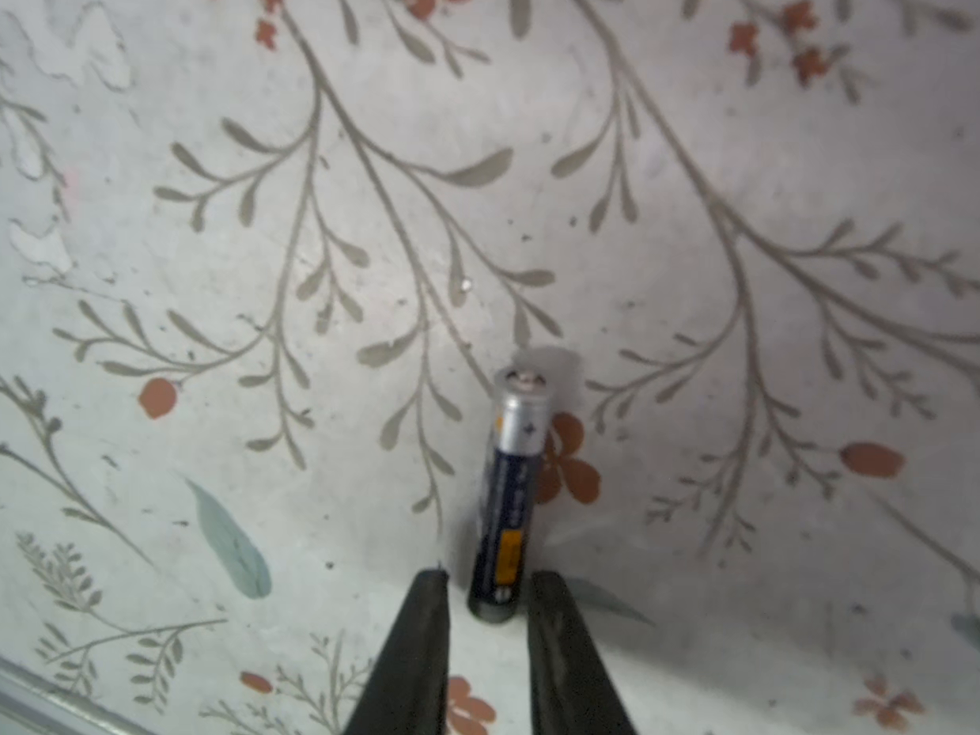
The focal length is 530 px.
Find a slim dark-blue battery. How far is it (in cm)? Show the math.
Location: (512, 488)
Edges: (493, 623), (529, 369)
Apparent size = √((529 - 493)² + (623 - 369)²) = 257 px
Physical size ≈ 4.5 cm
Depth = focal length · physical size / apparent size = 530 · 4.5 / 257 = 9.3 cm
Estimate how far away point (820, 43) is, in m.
0.065
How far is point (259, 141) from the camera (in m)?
0.085
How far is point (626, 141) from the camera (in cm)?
7.3
